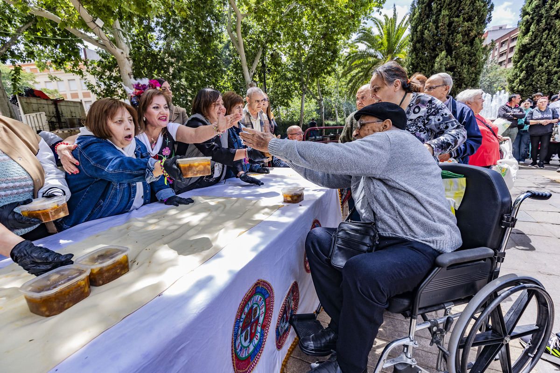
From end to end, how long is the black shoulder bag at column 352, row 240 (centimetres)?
22.0 centimeters, roughly.
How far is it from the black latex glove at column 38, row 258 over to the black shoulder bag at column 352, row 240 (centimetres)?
I get 99.3 centimeters.
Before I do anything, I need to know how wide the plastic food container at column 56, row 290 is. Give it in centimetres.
The plastic food container at column 56, row 290: about 9.6 centimeters.
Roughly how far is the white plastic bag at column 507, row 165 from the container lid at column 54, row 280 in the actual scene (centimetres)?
Best guess: 279.5 centimeters.
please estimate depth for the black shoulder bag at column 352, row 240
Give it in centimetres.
Somewhere near 116.8 centimeters.
